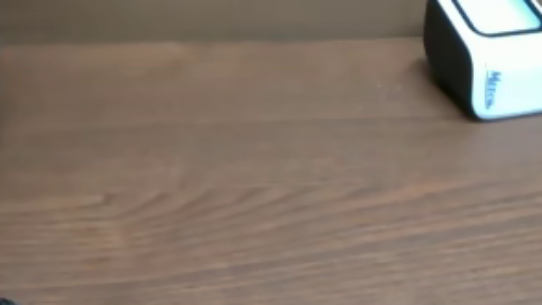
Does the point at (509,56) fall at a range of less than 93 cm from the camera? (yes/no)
yes
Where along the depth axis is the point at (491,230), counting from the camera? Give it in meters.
Depth: 0.365 m.
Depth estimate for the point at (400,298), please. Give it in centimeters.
Somewhere near 32.2 cm.
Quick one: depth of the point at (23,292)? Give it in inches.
Maybe 13.2 in.
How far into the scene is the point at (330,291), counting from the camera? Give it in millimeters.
Its depth is about 328 mm.
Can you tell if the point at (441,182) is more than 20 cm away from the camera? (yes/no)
yes
